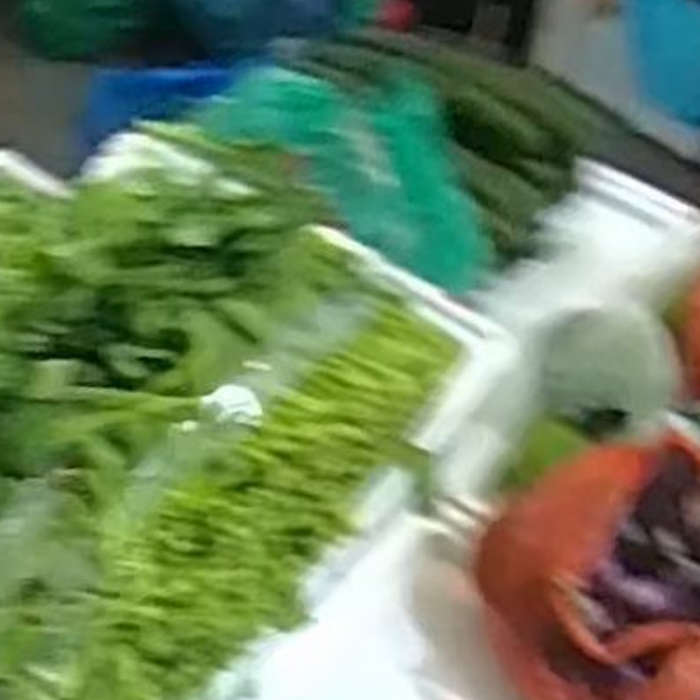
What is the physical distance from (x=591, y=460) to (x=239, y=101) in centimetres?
49.3

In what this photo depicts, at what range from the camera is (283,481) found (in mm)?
985

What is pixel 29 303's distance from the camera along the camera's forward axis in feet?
3.54

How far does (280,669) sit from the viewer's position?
123.1 centimetres

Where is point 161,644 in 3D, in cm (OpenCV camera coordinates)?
(-13.7, 21.4, 90.1)

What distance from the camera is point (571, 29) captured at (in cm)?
232.4

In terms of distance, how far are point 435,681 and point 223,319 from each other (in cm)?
40.4

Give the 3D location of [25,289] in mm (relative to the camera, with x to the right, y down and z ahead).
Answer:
(-280, -52, 1092)

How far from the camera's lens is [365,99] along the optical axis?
1.33 meters

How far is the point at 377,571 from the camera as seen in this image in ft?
4.09

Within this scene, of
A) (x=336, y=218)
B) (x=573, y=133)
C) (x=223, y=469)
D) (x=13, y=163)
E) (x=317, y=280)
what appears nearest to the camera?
(x=223, y=469)

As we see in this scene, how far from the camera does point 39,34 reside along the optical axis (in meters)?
2.35

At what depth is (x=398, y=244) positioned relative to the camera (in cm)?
128.9

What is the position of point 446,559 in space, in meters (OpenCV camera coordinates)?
(0.095, 0.207, 1.247)

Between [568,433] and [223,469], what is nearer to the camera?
[223,469]

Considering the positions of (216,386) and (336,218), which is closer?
(216,386)

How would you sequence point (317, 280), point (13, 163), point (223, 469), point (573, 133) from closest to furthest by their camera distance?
point (223, 469), point (317, 280), point (573, 133), point (13, 163)

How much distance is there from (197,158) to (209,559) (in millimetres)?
473

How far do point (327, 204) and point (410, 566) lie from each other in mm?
361

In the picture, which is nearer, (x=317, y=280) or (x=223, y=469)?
(x=223, y=469)

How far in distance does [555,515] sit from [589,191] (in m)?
0.63

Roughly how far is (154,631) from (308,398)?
0.24 metres

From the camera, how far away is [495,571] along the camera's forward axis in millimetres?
1186
